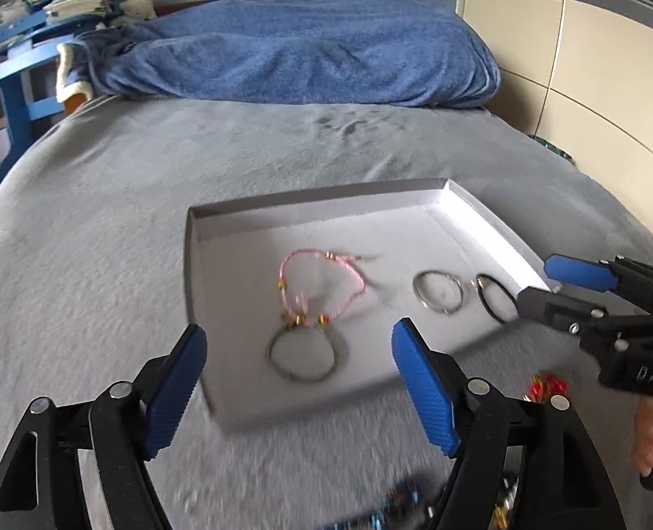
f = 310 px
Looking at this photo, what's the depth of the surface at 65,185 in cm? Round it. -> 31
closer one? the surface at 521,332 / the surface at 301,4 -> surface at 521,332
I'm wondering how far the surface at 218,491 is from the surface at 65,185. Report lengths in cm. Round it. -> 43
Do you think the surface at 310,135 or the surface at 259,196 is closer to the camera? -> surface at 259,196
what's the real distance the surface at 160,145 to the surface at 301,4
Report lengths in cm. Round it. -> 83
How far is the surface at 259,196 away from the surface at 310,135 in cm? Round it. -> 28
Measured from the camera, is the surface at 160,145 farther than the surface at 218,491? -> Yes
